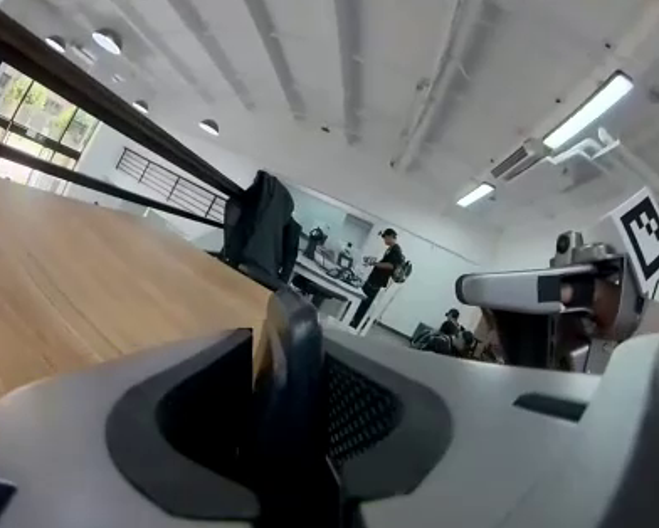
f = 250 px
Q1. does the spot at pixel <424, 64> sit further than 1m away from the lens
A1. Yes

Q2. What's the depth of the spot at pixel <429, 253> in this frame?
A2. Roughly 5.90m

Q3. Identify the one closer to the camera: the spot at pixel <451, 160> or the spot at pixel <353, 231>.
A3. The spot at pixel <451, 160>

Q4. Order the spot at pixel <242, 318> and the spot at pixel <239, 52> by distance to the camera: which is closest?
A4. The spot at pixel <242, 318>

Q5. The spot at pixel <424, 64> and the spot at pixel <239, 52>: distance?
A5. Roughly 3.59m

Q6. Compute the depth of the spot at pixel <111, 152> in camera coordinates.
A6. Roughly 5.60m

